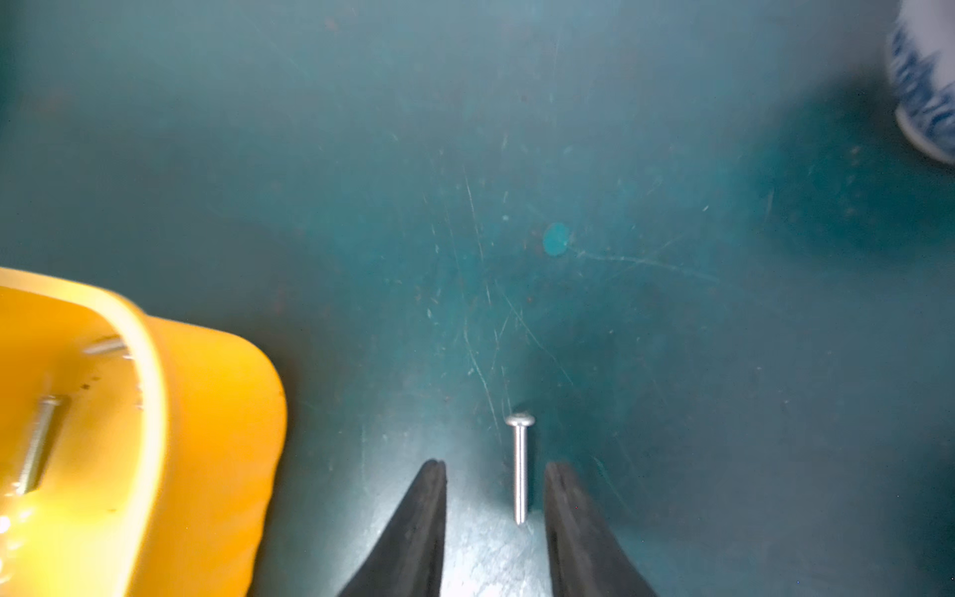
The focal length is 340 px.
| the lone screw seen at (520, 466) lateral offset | 0.016 m right. |
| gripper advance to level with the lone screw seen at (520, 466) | 0.030 m. |
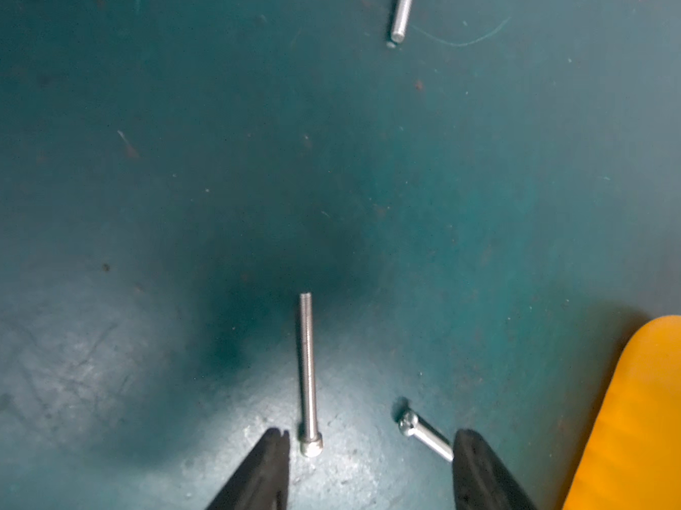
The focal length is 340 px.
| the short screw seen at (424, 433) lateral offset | 0.021 m right. |
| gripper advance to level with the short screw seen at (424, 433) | 0.034 m. |
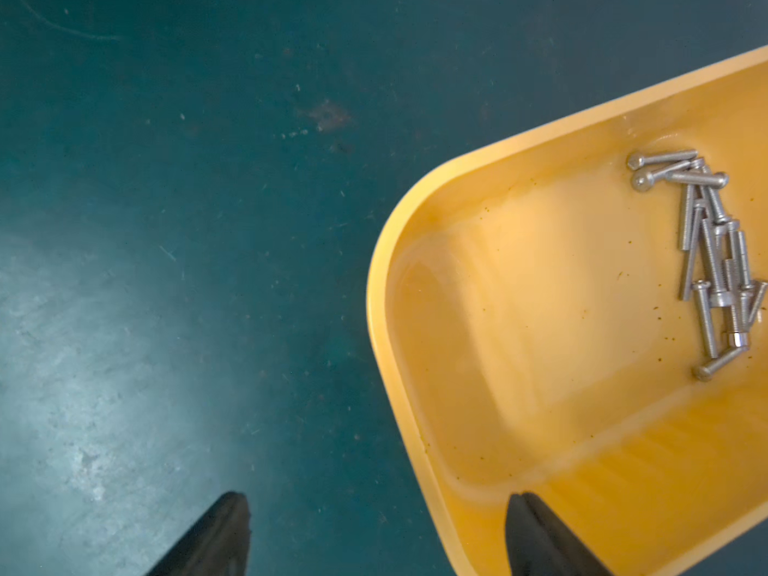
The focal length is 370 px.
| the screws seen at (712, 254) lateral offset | 0.210 m right. |
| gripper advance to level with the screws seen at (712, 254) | 0.151 m. |
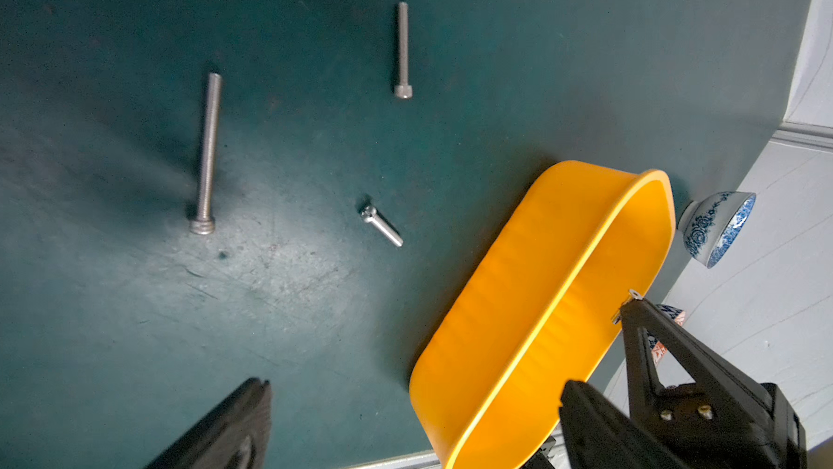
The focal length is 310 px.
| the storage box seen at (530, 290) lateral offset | 0.067 m right. |
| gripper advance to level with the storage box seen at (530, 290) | 0.087 m. |
